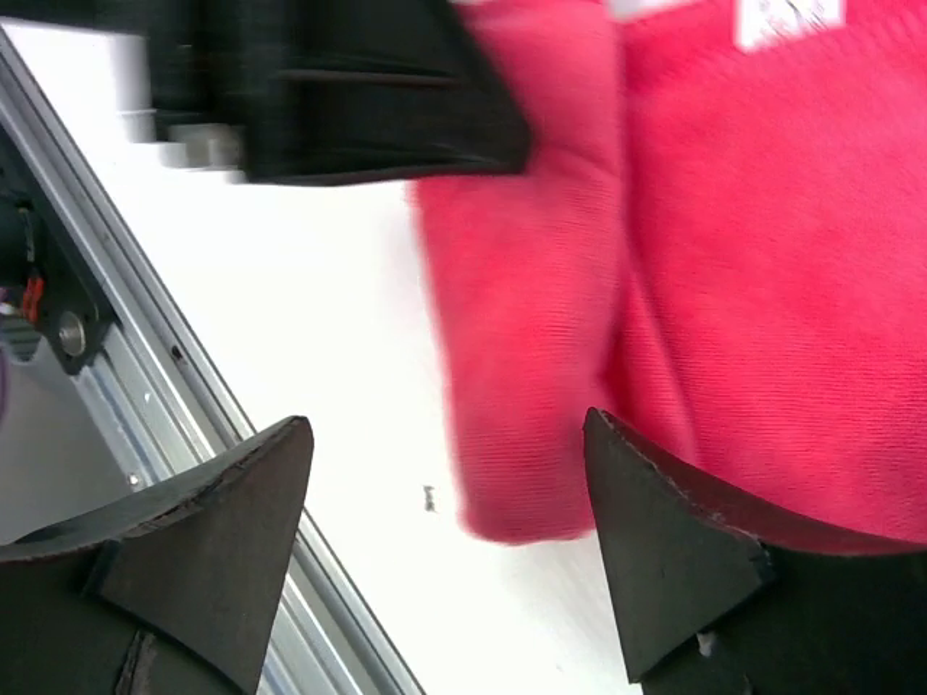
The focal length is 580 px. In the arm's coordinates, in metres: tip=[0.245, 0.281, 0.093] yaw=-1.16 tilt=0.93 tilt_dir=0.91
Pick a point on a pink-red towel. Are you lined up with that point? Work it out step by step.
Pink-red towel: at (695, 261)
Where the gripper would land if it went straight down: (487, 411)
Gap right in the picture ≈ 0.049 m
Gap up in the picture ≈ 0.043 m
Picture right, in the arm's axes = (cos(yaw), sin(yaw)) = (cos(-1.16), sin(-1.16)) = (0.399, -0.917)
Picture up, in the arm's axes = (-sin(yaw), cos(yaw)) = (0.917, 0.399)
Move = gap right × picture right + gap up × picture up = 0.049 × (0.399, -0.917) + 0.043 × (0.917, 0.399) = (0.059, -0.028) m
Goal = tip + move = (0.245, 0.281) + (0.059, -0.028) = (0.304, 0.253) m
Distance to move = √(0.059² + (-0.028)²) = 0.065 m
Lined up (within 0.02 m)? 0.065 ≥ 0.02, so no
